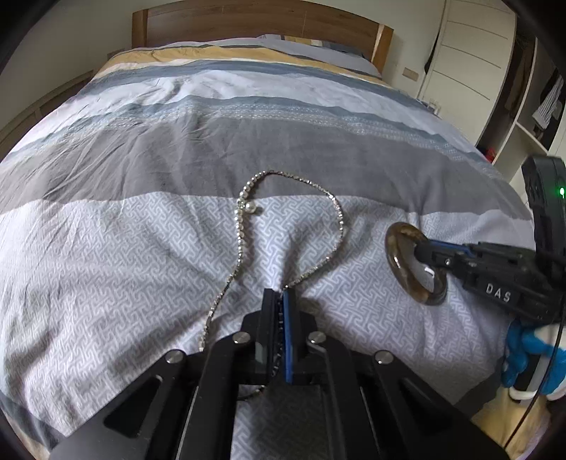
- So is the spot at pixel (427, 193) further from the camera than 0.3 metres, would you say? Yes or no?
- no
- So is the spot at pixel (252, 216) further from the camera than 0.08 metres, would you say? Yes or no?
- yes
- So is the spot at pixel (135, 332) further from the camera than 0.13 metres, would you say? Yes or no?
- no
